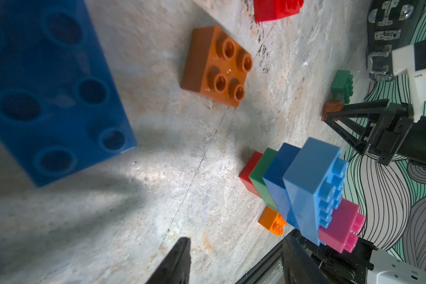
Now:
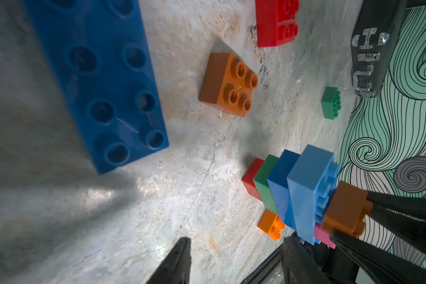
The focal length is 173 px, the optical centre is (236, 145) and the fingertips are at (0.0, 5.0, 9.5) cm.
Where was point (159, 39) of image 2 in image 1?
[119, 10]
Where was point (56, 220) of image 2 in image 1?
[2, 237]
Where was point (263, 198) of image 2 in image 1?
[262, 196]
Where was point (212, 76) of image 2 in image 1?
[195, 57]
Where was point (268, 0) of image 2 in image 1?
out of view
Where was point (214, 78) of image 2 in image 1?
[197, 60]
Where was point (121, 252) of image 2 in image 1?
[95, 263]
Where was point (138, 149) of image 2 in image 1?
[89, 153]
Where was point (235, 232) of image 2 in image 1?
[233, 230]
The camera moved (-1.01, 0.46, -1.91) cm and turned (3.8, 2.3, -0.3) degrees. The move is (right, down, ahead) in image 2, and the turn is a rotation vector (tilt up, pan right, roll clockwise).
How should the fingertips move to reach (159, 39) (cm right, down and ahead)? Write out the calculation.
Same point in image 1: (119, 10)
Lens distortion: small
Without the rotation = (119, 10) rotated by (-3.8, -2.3, 0.3) degrees = (115, 24)
Parallax in x = 115 - 159 = -44 px
Pixels from centre = 115 - 236 = -121 px
Depth = (focal length × move right - pixels from centre × move ahead) / parallax = (173 × (-1.01) - (-121) × (-1.91)) / (-44) = (-174.73 - 231.11) / (-44) = -405.84 / (-44) = 9.2 cm
Right of the camera ≈ -4.1 cm
Down from the camera ≈ -5.3 cm
Offset = (right, down, depth) - fingertips = (-4.1, -5.3, 9.2) - (0.0, 5.0, 9.5) = (-4.1, -10.3, -0.3) cm
Is that point where the fingertips would close? no
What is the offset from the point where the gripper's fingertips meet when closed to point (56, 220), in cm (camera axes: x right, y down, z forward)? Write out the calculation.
Same point in image 1: (2, 237)
Lens distortion: small
Without the rotation = (2, 237) rotated by (-3.8, -2.3, 0.3) degrees = (-30, 257)
Parallax in x = -30 - 56 = -86 px
Pixels from centre = -30 - 236 = -266 px
Depth = (focal length × move right - pixels from centre × move ahead) / parallax = (173 × (-1.01) - (-266) × (-1.91)) / (-86) = (-174.73 - 508.06) / (-86) = -682.79 / (-86) = 7.9 cm
Right of the camera = (x - centre x) × depth / focal length = (56 - 236) × 7.9 / 173 = -8.2 cm
Down from the camera = (y - centre y) × depth / focal length = (220 - 145) × 7.9 / 173 = 3.4 cm
Offset = (right, down, depth) - fingertips = (-8.2, 3.4, 7.9) - (0.0, 5.0, 9.5) = (-8.2, -1.6, -1.6) cm
Is that point where the fingertips would close? no
